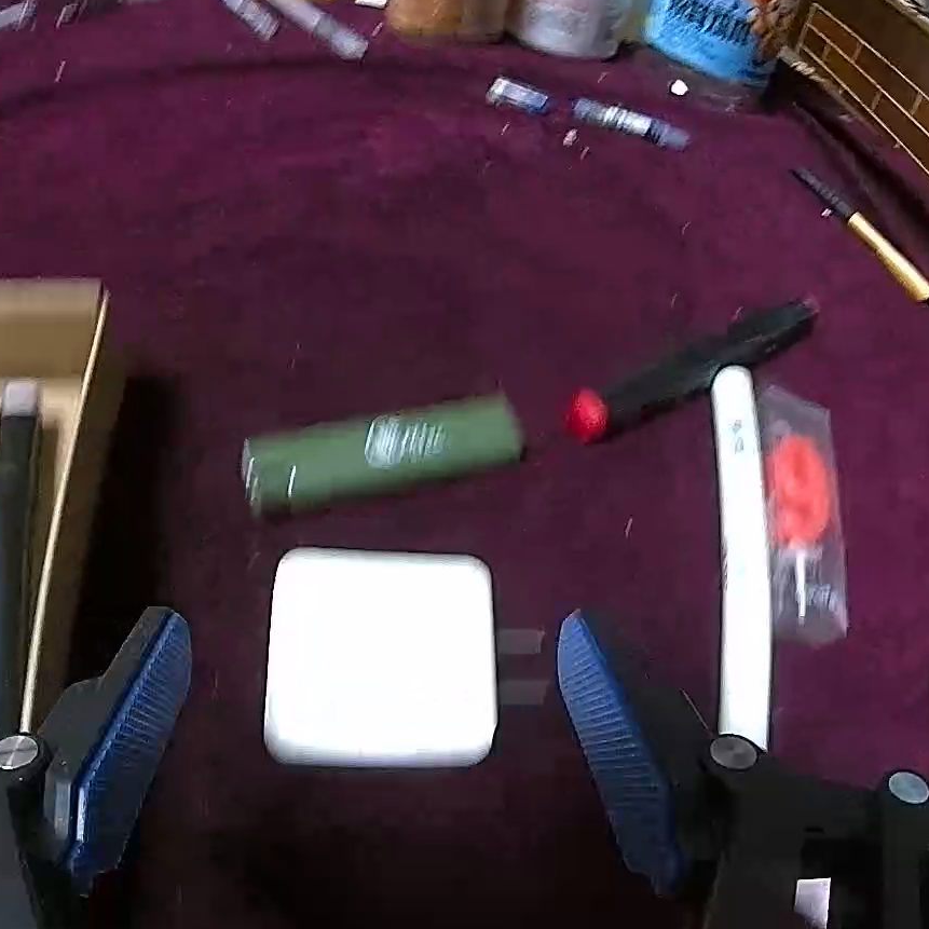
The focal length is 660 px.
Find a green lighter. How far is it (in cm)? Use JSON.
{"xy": [380, 454], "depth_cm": 18.2}
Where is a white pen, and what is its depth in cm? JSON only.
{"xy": [739, 541], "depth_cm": 17.4}
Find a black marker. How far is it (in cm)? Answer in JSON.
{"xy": [691, 369], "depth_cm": 20.8}
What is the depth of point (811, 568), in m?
0.173
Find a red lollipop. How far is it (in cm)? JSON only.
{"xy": [803, 507], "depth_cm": 18.4}
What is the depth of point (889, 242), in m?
0.297
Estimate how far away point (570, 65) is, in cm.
36.2
